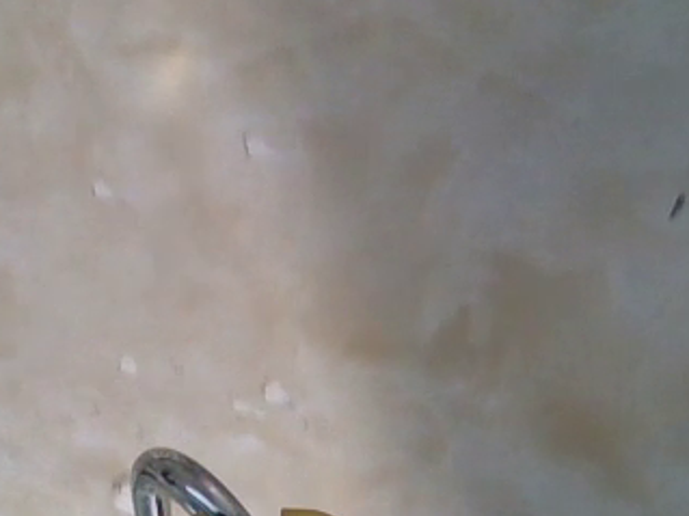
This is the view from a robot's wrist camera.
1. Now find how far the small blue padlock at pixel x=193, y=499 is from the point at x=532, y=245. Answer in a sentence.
The distance from the point at x=532, y=245 to the small blue padlock at pixel x=193, y=499 is 171 mm.
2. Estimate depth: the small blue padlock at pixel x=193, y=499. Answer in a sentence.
The small blue padlock at pixel x=193, y=499 sits 83 mm from the camera.
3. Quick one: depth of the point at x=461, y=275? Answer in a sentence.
The picture puts the point at x=461, y=275 at a depth of 242 mm.
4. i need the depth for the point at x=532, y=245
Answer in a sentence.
From the lens, the point at x=532, y=245 is about 238 mm away.
